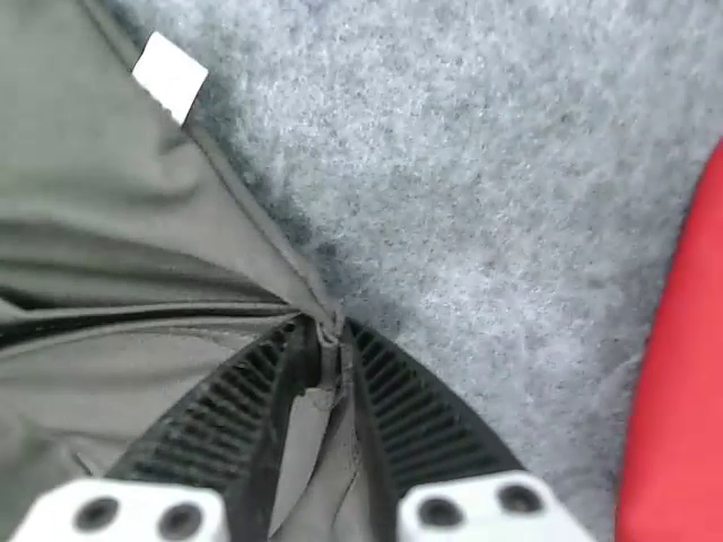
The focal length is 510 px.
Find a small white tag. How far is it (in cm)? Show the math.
Pixel: (166, 72)
Edges: (153, 97), (185, 55)
Size in the image = sqrt((185 - 153)^2 + (97 - 55)^2) = 53 px
Actual size ≈ 1.3 cm
Depth = focal length * actual size / size in the image = 510 * 1.3 / 53 = 12.5 cm
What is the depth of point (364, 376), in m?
0.111
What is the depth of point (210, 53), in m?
0.127
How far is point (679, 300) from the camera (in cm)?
13.4
